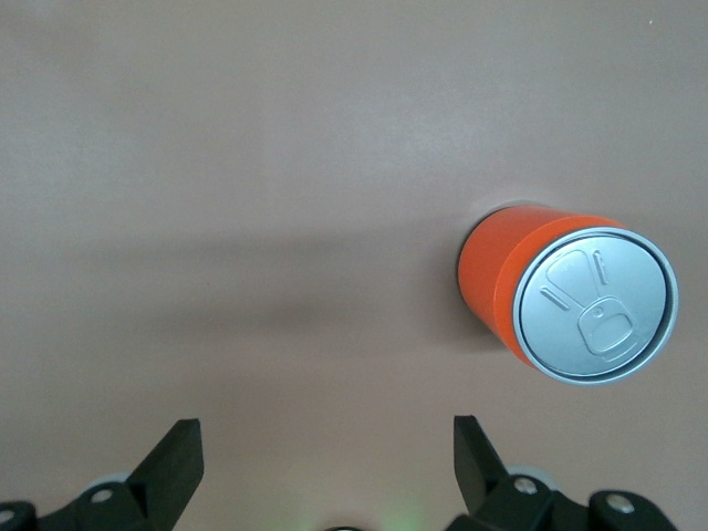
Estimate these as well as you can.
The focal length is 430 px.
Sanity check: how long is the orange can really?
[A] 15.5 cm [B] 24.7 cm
[B]
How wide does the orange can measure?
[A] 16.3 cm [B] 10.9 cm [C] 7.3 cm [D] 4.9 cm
[A]
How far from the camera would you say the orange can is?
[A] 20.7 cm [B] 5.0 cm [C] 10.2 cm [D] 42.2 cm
[D]
